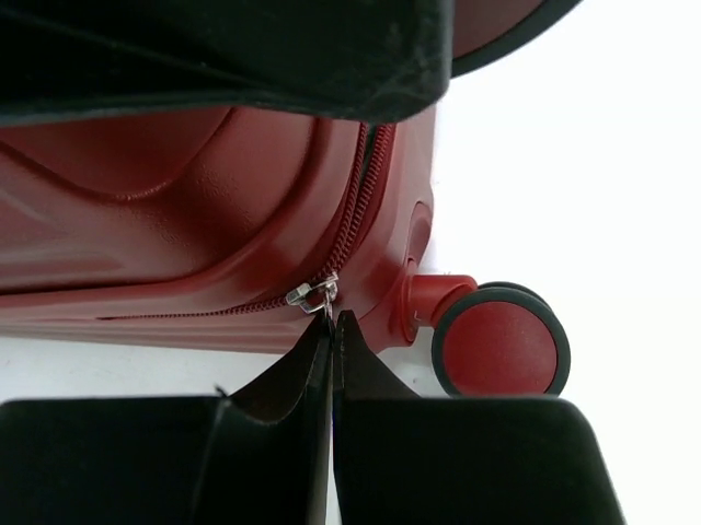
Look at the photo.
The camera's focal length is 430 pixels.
- How much more remote from the camera is the spot at pixel <628, 279> than the spot at pixel <288, 254>? [millimeters]
- About 96 millimetres.
- How far back from the lens is the spot at pixel <594, 329>? [millimeters]
- About 212 millimetres.
- Tell me which of the spot at pixel <612, 203> and the spot at pixel <160, 168> sits nearer to the lens.
- The spot at pixel <160, 168>.
- Give me the range from the camera to the spot at pixel <678, 69>. [millimeters]
- About 253 millimetres.
- Give an estimate of the distance between the spot at pixel <29, 199> and the spot at pixel <612, 203>. [millimeters]
- About 255 millimetres.
- From the camera's point of view, is the spot at pixel <29, 199> more than 40 millimetres away?
- Yes.
